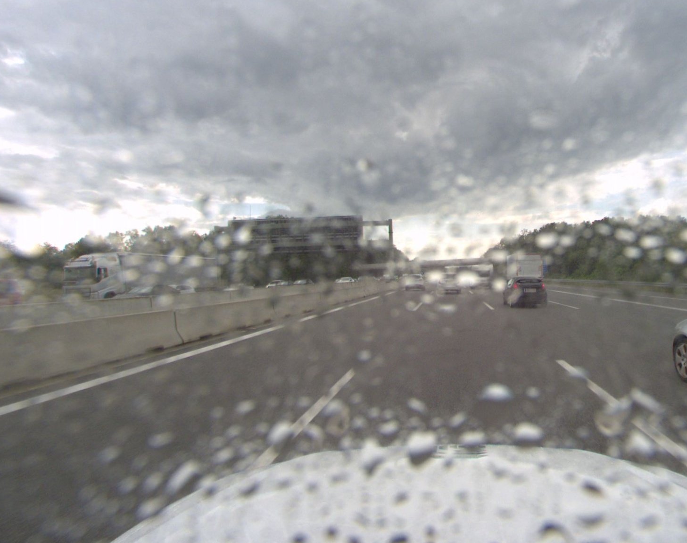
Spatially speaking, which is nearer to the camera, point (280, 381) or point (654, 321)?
point (280, 381)

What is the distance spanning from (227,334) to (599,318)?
11.6 m

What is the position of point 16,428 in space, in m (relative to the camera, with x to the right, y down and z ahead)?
(-3.28, 1.61, 5.60)

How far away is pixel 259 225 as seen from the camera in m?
74.2

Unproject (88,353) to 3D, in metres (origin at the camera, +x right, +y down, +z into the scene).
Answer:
(-4.28, 1.42, 9.14)

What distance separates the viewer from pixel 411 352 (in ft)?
29.5

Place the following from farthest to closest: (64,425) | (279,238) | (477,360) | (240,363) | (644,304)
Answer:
(279,238)
(644,304)
(240,363)
(477,360)
(64,425)

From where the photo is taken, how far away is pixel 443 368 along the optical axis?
289 inches

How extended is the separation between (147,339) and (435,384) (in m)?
6.93

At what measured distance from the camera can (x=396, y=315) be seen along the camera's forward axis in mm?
17530

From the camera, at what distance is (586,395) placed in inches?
207

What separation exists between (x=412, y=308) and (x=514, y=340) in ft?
36.6

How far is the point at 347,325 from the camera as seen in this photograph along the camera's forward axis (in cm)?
1460

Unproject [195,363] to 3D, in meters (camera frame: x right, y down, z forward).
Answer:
(-2.51, 1.62, 8.96)

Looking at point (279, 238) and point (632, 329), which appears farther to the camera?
point (279, 238)

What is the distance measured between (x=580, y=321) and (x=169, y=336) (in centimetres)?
1123

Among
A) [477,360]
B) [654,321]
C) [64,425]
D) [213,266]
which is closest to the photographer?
[64,425]

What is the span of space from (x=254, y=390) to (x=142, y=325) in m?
5.02

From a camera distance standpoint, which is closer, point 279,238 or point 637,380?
point 637,380

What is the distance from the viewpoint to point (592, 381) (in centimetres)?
581

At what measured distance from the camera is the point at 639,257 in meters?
61.4

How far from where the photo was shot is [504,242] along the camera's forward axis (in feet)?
133

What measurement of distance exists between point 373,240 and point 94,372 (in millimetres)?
62529
